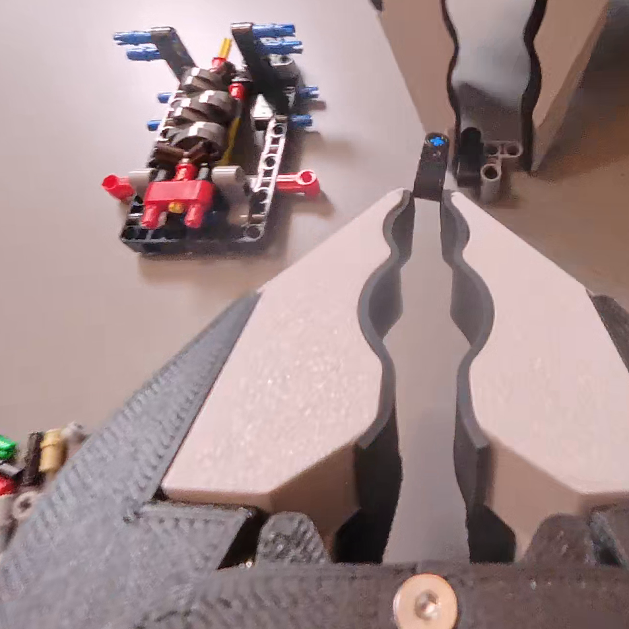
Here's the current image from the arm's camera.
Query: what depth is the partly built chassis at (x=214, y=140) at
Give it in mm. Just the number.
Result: 199
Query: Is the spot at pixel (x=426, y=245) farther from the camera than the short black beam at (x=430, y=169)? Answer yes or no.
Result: Yes
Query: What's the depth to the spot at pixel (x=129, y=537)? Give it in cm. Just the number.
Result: 6.9
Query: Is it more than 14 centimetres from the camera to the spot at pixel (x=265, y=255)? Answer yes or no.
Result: Yes
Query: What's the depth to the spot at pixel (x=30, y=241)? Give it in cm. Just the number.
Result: 24.1
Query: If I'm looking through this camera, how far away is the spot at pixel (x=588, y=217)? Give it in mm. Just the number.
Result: 175
